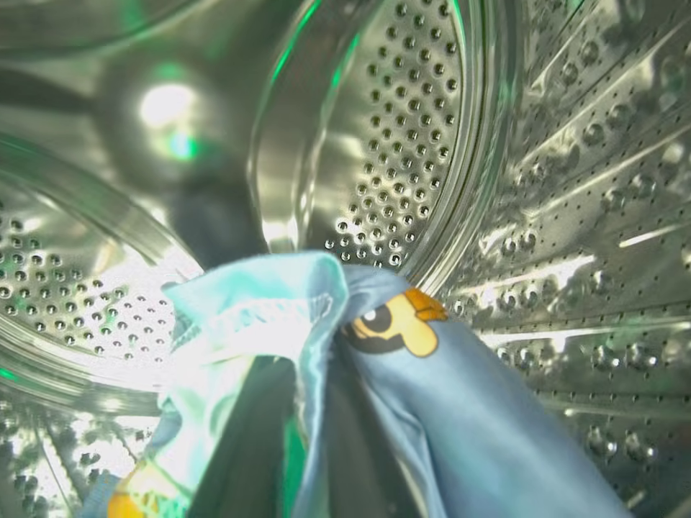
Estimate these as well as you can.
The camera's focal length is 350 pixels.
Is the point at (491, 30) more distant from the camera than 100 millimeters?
yes

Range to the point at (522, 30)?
approx. 25.8 centimeters

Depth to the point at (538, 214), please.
approx. 26.0 centimeters

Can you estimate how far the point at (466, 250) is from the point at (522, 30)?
approx. 17.2 centimeters

